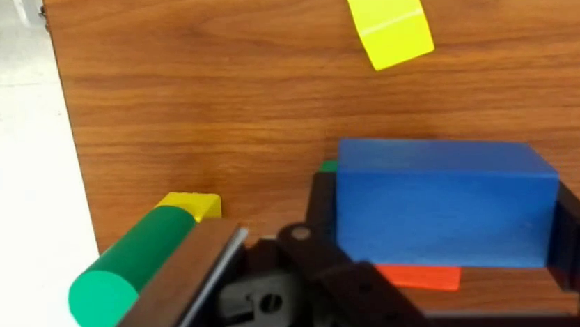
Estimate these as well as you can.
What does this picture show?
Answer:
A robot gripper holds a blue block above a wood-grain table, with yellow, green and red-orange pieces lying around it.
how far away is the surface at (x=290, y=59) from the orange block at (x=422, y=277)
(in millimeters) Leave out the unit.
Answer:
120
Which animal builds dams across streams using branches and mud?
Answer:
The beaver
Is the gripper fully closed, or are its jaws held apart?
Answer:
Held apart, around a block
